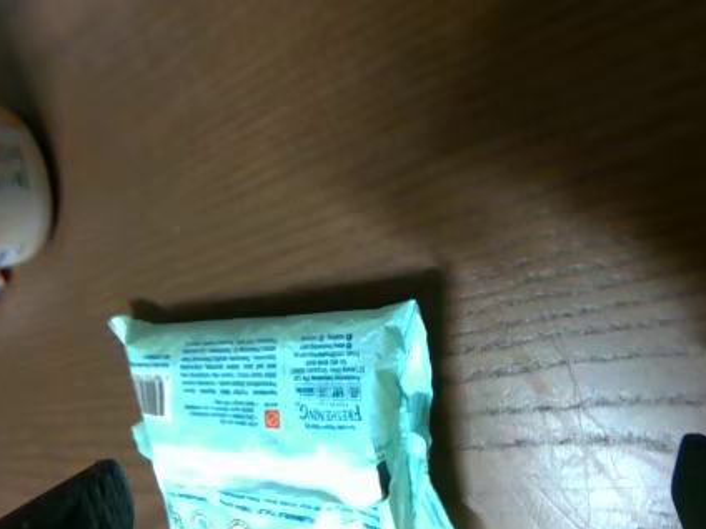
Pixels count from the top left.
How much further along its pointing direction must the tool tip go to reach the level of the green packet? Answer in cm. Reply in plain English.

Depth-wise, along the approach, the green packet lies in front of the fingers by 5.0 cm.

Sideways distance, fingertips to the green packet? Answer in cm. Reply in plain English.

The lateral offset of the green packet from the gripper fingertips is 2.9 cm left.

